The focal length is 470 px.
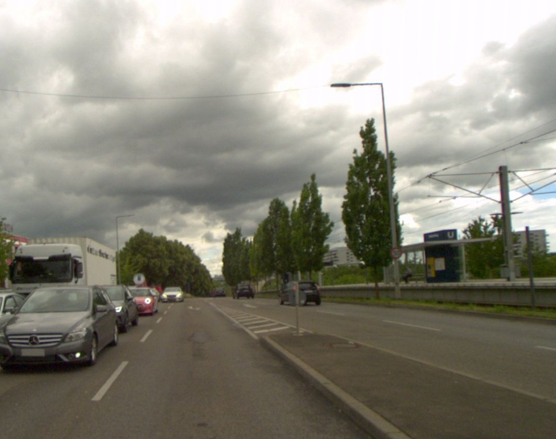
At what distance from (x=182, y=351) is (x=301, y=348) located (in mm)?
2749

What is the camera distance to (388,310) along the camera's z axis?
867 inches

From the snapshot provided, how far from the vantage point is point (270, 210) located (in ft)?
164

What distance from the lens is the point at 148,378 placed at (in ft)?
24.9

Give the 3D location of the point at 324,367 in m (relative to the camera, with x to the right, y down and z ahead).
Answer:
(0.74, 2.48, 7.89)

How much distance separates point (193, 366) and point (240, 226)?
68801 mm

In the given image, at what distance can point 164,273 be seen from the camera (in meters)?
73.7

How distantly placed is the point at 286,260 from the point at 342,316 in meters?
23.9

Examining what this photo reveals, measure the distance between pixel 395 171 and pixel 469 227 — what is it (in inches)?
1063

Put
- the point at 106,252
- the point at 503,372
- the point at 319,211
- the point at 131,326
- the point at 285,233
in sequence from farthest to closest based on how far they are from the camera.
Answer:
the point at 285,233
the point at 319,211
the point at 106,252
the point at 131,326
the point at 503,372

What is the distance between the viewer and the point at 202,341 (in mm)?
12239

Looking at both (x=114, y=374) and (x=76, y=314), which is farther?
(x=76, y=314)

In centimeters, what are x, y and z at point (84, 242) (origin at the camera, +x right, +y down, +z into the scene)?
(-834, 95, 1899)

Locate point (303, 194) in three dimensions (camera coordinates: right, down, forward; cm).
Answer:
(166, -186, 3922)

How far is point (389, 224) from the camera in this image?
89.4 ft

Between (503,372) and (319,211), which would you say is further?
(319,211)

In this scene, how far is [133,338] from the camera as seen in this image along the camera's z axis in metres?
13.0

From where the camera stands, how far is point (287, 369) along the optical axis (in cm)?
810

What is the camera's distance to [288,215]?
43729mm

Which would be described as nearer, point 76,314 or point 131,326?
point 76,314

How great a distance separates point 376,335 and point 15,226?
50466 millimetres

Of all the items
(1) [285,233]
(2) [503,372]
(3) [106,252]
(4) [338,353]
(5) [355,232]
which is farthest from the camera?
(1) [285,233]

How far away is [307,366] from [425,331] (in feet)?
22.2
